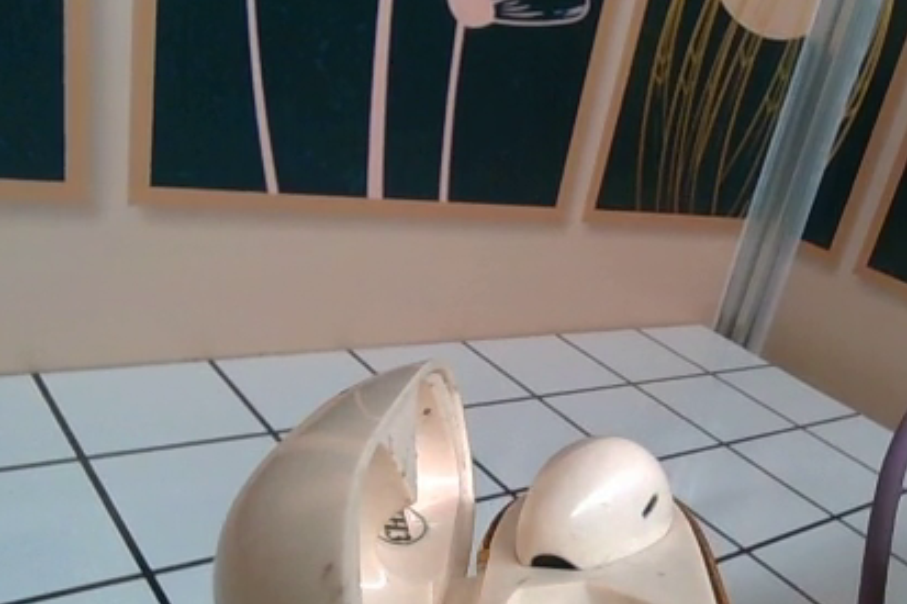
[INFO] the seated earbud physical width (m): 0.015
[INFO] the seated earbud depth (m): 0.082
